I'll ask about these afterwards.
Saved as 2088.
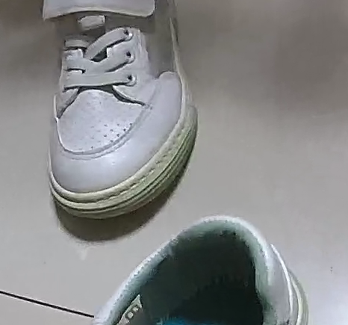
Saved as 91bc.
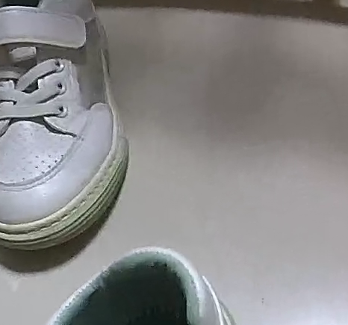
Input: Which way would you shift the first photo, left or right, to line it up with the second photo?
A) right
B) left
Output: B
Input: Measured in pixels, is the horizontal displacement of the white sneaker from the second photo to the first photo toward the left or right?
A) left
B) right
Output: B
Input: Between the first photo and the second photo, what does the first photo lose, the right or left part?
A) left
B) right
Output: B
